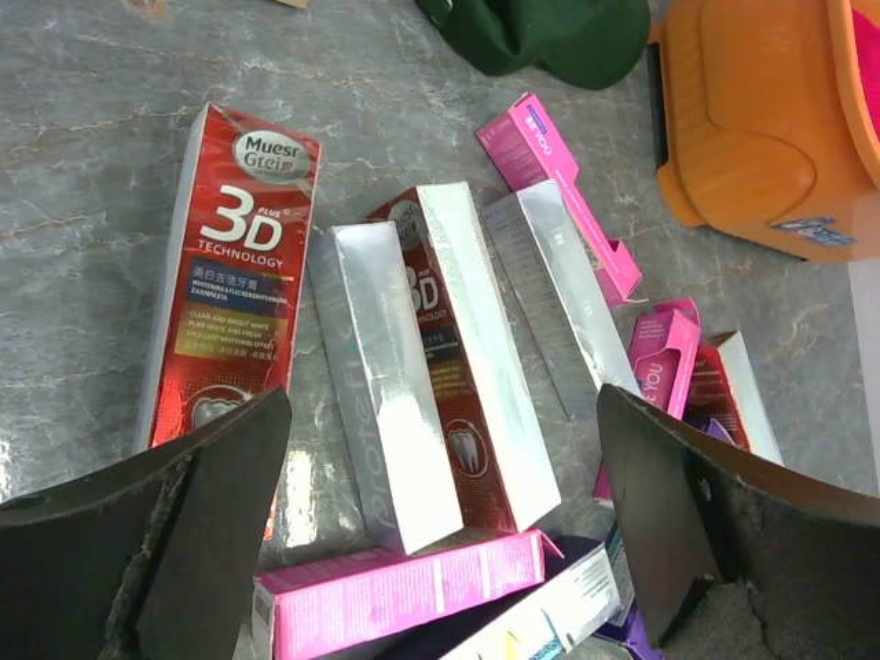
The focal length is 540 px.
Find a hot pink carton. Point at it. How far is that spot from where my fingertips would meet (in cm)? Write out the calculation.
Where the fingertips would meet: pixel (441, 399), depth ~ 14.9 cm
Hot pink carton: pixel (319, 608), depth ~ 24.7 cm
Ahead = object depth - fingertip depth = 24.7 - 14.9 = 9.8 cm
Right of the fingertips ~ -5.8 cm
Down from the fingertips ~ 10.9 cm
Distance = sqrt(ahead**2 + right**2 + down**2) = sqrt(9.8**2 + (-5.8)**2 + 10.9**2) = 15.8 cm
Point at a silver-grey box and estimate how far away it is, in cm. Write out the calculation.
Position in the image: (530, 226)
Edge pixels: (527, 315), (598, 285)
Size in the image = sqrt((598 - 527)**2 + (315 - 285)**2) = 77 px
Physical size ~ 5.2 cm
Distance from the camera = focal length * physical size / size in the image = 540 * 5.2 / 77 = 36.5 cm
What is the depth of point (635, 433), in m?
0.12
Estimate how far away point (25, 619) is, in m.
0.06
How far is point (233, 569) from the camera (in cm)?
11.1
